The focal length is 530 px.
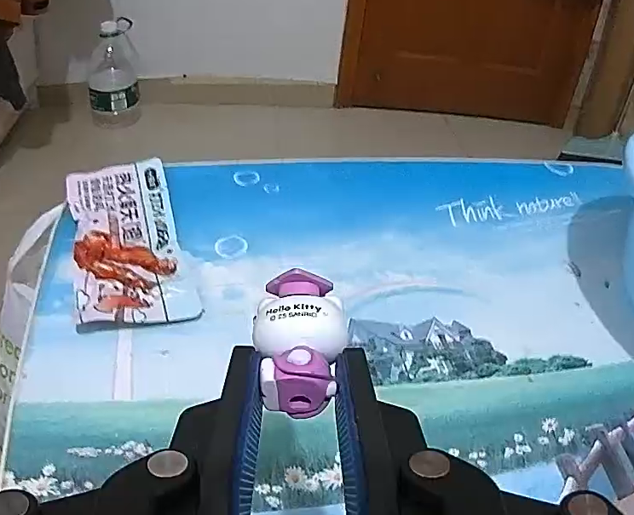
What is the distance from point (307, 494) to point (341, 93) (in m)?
1.58

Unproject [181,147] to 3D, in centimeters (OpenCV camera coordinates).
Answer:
(-38.5, -30.9, 142.4)

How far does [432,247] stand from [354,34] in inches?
53.33

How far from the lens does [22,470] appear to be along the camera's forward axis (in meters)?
0.20

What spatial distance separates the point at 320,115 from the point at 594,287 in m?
1.40

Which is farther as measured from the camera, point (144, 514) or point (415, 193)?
point (415, 193)

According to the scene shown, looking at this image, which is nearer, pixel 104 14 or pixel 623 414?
pixel 623 414

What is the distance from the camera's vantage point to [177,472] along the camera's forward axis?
0.07m

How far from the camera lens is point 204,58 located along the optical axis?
1.53 m

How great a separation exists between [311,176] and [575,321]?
0.733 ft

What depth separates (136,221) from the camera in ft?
1.09

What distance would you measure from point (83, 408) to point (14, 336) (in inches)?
17.92

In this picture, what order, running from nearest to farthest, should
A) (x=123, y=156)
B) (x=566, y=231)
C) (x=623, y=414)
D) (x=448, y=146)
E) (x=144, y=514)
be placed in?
(x=144, y=514), (x=623, y=414), (x=566, y=231), (x=123, y=156), (x=448, y=146)

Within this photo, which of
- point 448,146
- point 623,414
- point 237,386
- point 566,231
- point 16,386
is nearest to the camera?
point 237,386

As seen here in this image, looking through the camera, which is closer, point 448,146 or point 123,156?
point 123,156

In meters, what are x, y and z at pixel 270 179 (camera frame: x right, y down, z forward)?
(-0.036, -0.060, 0.397)

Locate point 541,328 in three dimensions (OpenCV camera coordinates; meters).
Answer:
(0.140, 0.045, 0.304)

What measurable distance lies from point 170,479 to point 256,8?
1.58m

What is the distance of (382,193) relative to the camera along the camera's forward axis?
396 mm

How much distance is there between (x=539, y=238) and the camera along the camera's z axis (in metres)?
0.38

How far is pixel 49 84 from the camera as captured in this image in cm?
149.2

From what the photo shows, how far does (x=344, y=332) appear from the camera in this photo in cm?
12.1

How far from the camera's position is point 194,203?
0.36m
